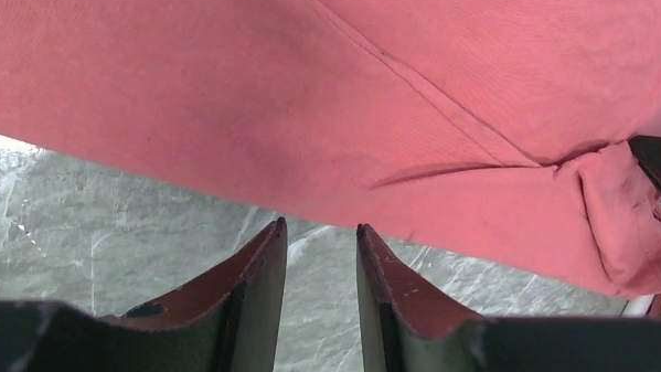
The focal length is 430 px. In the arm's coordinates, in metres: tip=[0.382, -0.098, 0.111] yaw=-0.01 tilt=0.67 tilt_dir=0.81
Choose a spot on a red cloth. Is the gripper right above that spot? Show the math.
Red cloth: pixel (436, 78)
Going straight down, the gripper lands at: (240, 148)
Offset right in the picture ≈ 0.126 m
Offset up in the picture ≈ 0.028 m
Picture right, in the arm's axes = (cos(yaw), sin(yaw)) = (cos(-0.01), sin(-0.01)) = (1.000, -0.010)
Picture up, in the arm's axes = (-sin(yaw), cos(yaw)) = (0.010, 1.000)
Move = offset right × picture right + offset up × picture up = 0.126 × (1.000, -0.010) + 0.028 × (0.010, 1.000) = (0.126, 0.027) m
Goal = tip + move = (0.382, -0.098) + (0.126, 0.027) = (0.508, -0.071) m
Distance to move = √(0.126² + 0.027²) = 0.129 m
Lined up (within 0.02 m)? 0.129 ≥ 0.02, so no
